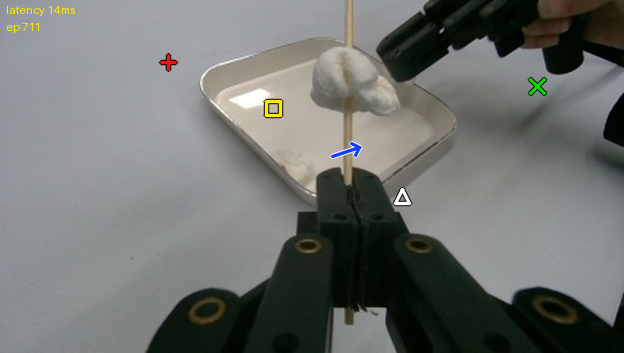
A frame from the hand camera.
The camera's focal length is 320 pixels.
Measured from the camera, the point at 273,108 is 241 millimetres away.
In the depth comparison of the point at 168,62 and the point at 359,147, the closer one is the point at 359,147.
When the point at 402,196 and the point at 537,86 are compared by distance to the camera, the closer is the point at 402,196.
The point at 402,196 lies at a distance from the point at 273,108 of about 114 millimetres.
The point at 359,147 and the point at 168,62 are 173 millimetres apart.
